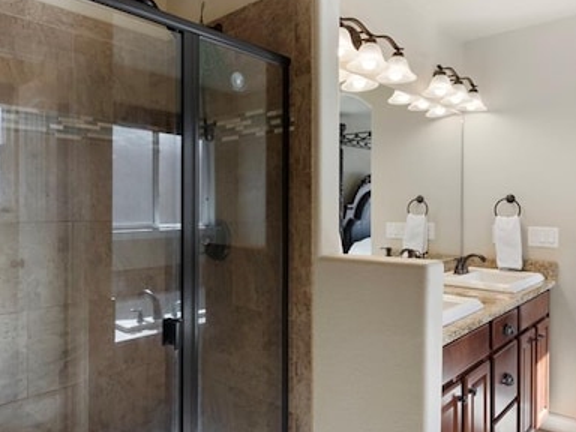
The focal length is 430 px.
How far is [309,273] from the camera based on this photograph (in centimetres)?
160

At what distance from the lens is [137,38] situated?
1.82 m

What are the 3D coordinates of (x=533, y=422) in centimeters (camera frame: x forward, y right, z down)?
(243, 141, 118)

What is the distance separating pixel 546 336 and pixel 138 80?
2726mm

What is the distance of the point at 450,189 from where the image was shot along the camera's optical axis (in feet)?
9.72

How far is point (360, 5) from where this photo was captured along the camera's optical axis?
2.12 m

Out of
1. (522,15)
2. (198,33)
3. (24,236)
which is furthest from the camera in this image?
(522,15)

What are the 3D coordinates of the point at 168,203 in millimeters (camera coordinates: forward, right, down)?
(1725, -466, -53)

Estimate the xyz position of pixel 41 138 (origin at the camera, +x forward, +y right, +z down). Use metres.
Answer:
(1.88, -1.04, -0.33)

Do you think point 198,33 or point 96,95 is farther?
point 96,95

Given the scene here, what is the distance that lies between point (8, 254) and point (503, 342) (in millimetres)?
2244

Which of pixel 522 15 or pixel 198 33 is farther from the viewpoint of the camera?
pixel 522 15

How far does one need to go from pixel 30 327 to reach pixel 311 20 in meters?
1.69

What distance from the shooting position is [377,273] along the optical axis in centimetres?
141

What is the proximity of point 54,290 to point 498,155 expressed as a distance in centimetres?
276

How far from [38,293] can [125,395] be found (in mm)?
592

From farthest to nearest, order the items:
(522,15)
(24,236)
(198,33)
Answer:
1. (522,15)
2. (24,236)
3. (198,33)

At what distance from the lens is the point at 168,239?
1.70m

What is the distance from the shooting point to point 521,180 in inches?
110

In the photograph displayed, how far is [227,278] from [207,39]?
908 millimetres

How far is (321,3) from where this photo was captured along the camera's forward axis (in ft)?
5.04

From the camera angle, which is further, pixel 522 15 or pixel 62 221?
pixel 522 15

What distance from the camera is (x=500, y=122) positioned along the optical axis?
9.45 feet
